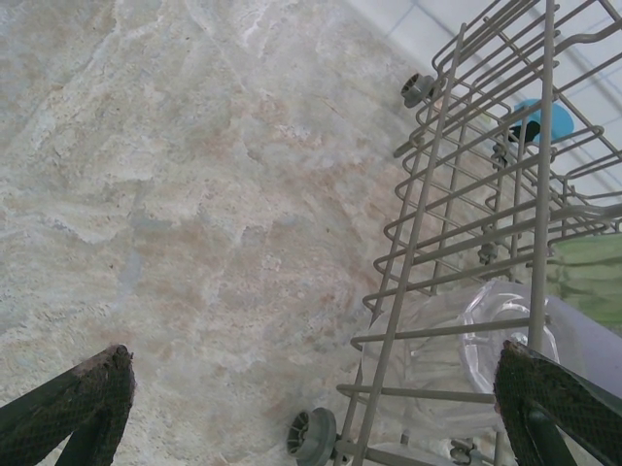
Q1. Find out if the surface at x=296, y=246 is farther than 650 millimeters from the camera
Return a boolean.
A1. False

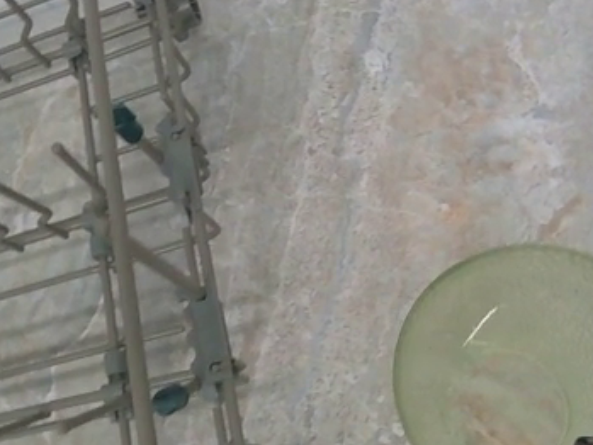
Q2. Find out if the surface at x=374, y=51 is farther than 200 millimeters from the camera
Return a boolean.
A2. True

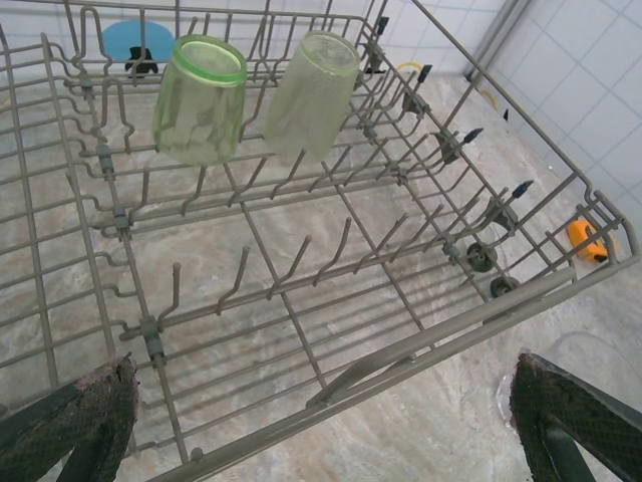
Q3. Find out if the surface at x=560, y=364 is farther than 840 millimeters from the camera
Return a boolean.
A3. False

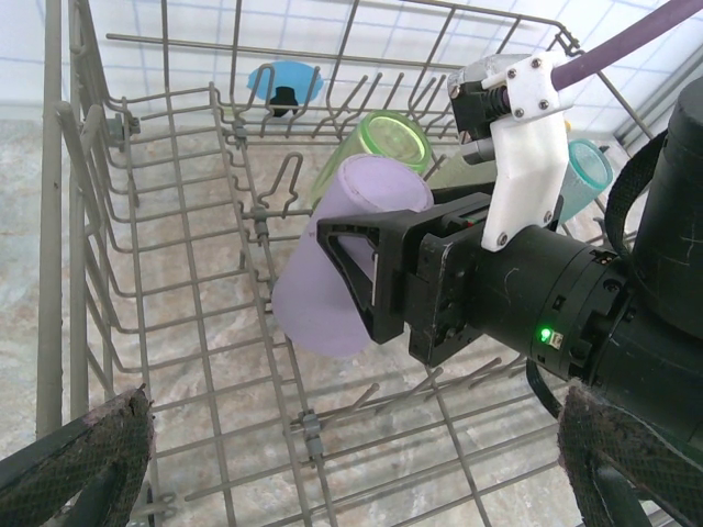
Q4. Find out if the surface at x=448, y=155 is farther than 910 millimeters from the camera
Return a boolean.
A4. False

